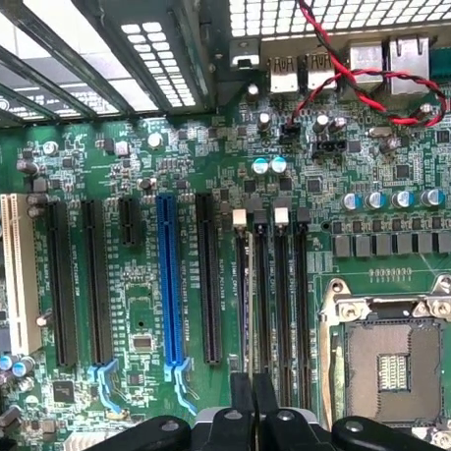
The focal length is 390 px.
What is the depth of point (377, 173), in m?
0.20
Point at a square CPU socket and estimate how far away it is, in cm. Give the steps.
Location: (392, 356)
Edges: (346, 373), (439, 372)
Size in pixels = sqrt((439 - 346)^2 + (373 - 372)^2) = 93 px
Real size: about 4.9 cm
Distance = focal length * real size / size in pixels = 390 * 4.9 / 93 = 20.5 cm
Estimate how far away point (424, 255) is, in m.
0.20
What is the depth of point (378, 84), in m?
0.18
